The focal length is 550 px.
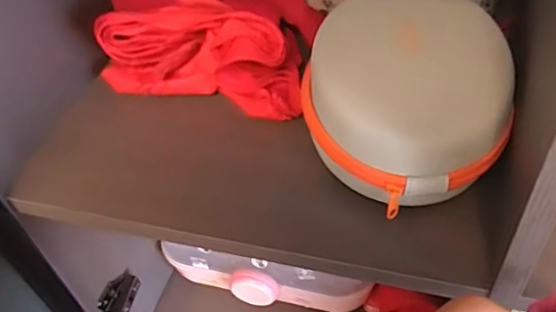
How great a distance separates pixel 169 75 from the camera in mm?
482

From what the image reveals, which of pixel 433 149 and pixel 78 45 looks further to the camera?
pixel 78 45

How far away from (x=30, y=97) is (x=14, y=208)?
9.4 cm

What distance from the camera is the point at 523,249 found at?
30.7 cm

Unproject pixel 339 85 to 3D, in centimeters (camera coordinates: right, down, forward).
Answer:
(4.2, -4.7, 37.9)

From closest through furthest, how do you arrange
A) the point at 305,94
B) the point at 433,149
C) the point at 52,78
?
the point at 433,149
the point at 305,94
the point at 52,78

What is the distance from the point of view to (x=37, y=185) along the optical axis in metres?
0.491

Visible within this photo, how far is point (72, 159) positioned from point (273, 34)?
0.721ft

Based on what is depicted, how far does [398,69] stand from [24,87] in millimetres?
307

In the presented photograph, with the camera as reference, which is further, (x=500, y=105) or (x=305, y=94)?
(x=305, y=94)

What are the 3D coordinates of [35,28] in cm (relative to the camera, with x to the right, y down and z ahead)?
(-20.1, -10.3, 47.9)

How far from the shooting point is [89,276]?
1.901 ft

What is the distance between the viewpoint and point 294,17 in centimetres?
51.8

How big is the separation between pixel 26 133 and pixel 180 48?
0.475ft

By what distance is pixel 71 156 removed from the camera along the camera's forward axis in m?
0.513

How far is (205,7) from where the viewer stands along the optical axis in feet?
1.580

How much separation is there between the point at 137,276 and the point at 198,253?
7.8 centimetres

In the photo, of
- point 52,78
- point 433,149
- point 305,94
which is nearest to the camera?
point 433,149

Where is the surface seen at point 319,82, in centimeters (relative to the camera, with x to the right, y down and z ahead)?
(3.0, -5.2, 39.9)

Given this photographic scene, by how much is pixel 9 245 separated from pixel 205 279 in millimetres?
267

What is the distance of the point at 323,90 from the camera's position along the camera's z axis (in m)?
0.394

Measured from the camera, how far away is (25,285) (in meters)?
0.503
